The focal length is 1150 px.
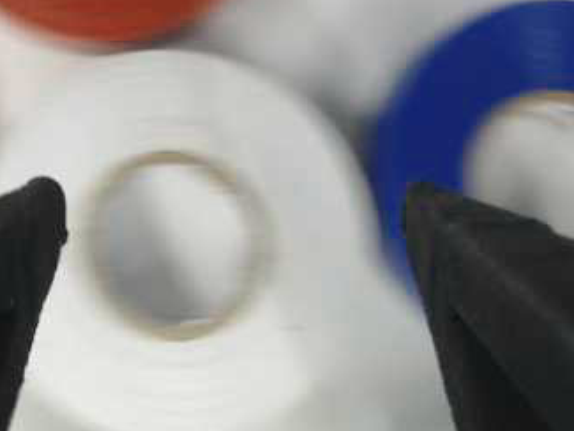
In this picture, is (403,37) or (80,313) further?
(403,37)

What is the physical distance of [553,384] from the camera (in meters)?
0.102

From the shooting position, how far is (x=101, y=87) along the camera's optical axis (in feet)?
0.729

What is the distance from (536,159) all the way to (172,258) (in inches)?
3.25

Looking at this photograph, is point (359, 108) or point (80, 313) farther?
point (359, 108)

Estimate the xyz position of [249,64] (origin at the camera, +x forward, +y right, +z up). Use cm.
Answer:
(24.4, -0.8, 3.2)

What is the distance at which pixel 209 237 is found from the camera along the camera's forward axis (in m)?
0.234

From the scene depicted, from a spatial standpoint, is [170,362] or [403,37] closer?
[170,362]

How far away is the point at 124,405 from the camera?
22.2 centimetres

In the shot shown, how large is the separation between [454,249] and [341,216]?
10.0 cm

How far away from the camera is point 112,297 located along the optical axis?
225 mm

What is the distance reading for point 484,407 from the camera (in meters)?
0.128

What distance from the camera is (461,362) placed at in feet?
0.435

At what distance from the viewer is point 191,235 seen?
0.767 ft

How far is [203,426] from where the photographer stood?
225 mm

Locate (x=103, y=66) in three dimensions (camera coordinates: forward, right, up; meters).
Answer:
(0.222, -0.036, 0.029)

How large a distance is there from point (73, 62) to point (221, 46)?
0.103 feet

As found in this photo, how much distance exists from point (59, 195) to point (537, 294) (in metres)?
0.069

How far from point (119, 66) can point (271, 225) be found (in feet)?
0.142

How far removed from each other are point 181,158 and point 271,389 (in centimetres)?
4.9

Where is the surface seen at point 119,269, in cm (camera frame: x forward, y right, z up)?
(23.2, -3.4, -1.1)
